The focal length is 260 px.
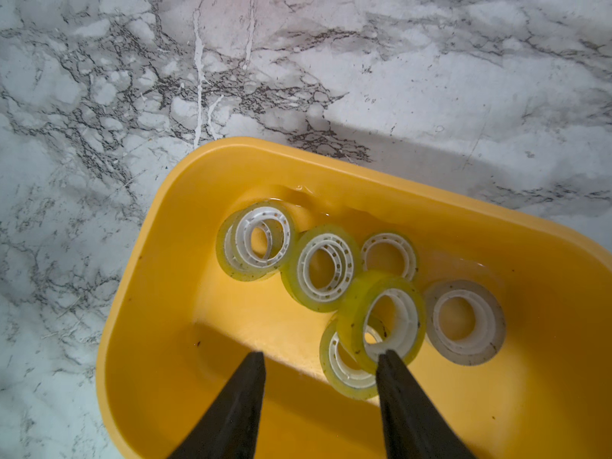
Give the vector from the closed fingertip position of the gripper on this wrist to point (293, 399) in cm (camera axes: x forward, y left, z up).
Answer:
(8.6, 1.5, -6.1)

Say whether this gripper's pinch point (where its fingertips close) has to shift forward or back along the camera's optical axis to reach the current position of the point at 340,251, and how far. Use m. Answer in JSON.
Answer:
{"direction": "forward", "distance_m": 0.063}

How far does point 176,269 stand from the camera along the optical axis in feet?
0.58

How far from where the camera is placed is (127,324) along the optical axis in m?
0.15

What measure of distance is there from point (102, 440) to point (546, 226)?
316 millimetres

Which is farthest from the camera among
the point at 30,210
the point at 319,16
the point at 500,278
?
the point at 30,210

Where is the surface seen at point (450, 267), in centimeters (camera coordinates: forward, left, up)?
(17.1, -9.9, -2.4)

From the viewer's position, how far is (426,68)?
199 millimetres

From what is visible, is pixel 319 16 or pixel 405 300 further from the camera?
pixel 319 16

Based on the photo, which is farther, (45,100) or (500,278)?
(45,100)

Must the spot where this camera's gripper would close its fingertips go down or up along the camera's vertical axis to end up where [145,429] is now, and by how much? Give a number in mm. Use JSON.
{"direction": "down", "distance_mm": 50}

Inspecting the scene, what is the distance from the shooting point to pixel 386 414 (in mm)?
88

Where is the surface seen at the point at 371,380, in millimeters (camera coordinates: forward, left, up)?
(156, -41, -86)

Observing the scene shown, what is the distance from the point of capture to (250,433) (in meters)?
0.08

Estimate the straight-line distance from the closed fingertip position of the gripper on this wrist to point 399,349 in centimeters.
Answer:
8.0

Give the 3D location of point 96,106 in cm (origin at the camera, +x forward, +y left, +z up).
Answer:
(25.7, 19.8, 11.0)

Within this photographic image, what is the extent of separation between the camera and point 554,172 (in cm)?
17.1

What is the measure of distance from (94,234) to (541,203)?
355 mm

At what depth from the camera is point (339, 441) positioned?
171 millimetres

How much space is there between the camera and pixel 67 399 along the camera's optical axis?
0.712 ft

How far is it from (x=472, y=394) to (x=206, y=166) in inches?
8.40

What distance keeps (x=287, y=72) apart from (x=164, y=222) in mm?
155

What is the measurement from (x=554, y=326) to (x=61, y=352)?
1.161ft

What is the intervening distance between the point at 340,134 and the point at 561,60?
17.4cm

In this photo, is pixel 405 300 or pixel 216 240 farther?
pixel 216 240

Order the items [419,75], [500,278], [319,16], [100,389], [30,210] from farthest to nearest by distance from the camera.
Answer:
1. [30,210]
2. [319,16]
3. [419,75]
4. [500,278]
5. [100,389]

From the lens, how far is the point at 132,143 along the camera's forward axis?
0.24m
